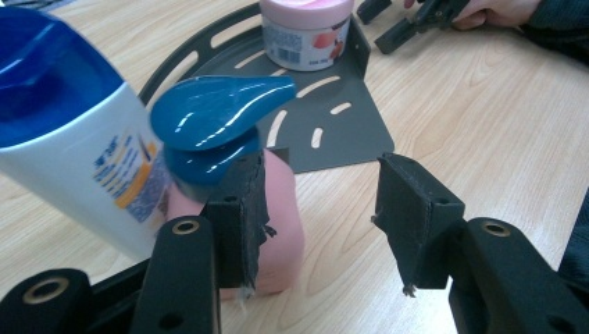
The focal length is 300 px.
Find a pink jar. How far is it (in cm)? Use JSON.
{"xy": [306, 24], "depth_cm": 27.8}
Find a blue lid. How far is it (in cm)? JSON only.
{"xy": [57, 77], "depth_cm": 9.4}
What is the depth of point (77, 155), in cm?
10.5
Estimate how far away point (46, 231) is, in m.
0.226
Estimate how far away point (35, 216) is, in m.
0.232
